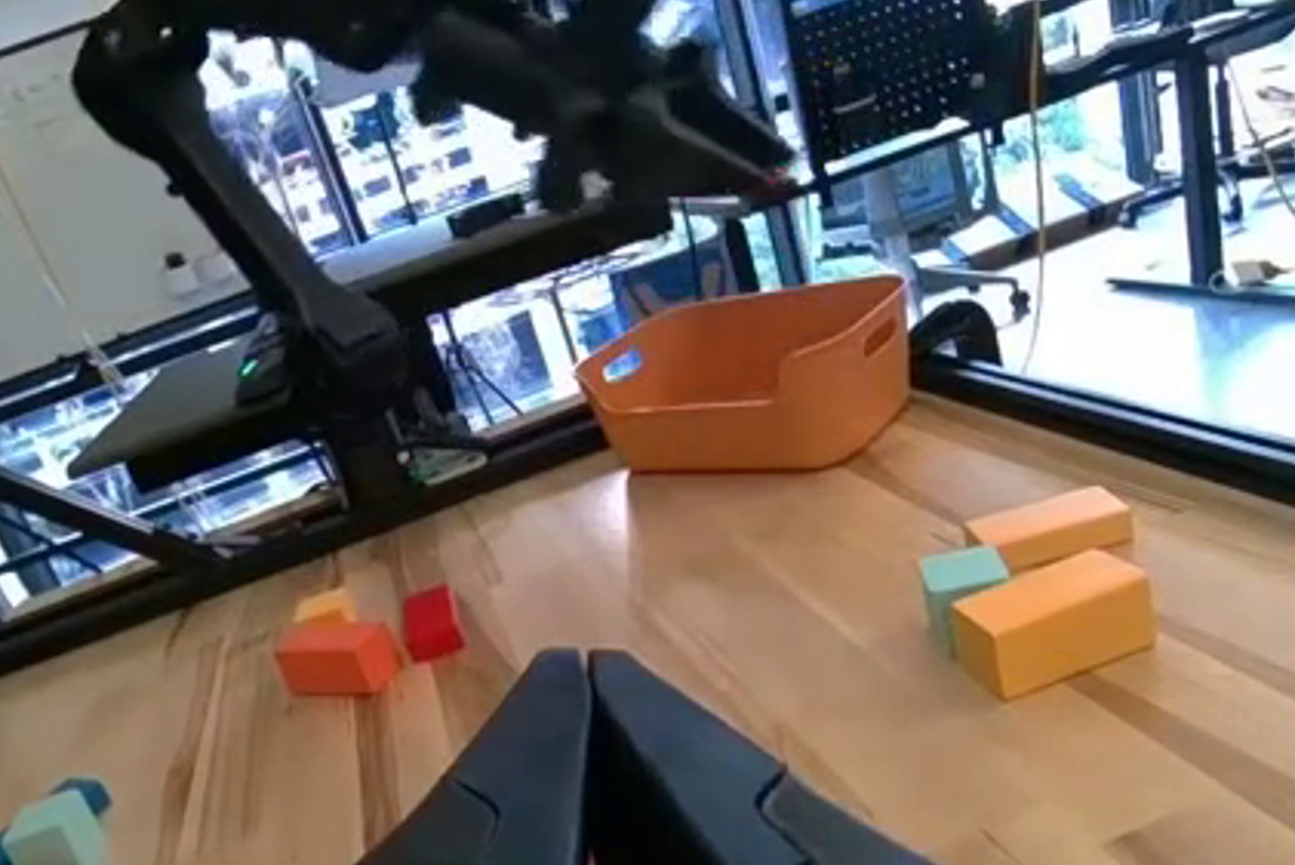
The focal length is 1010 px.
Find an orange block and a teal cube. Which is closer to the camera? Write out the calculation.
Orange block: at (1056, 623), depth ≈ 35.2 cm
Teal cube: at (53, 841), depth ≈ 44.4 cm
Compare the depths: 35.2 < 44.4
Answer: orange block
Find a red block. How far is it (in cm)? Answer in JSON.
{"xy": [435, 638], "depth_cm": 54.0}
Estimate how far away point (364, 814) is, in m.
0.427
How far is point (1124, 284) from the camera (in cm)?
330.6
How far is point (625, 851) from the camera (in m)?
0.082
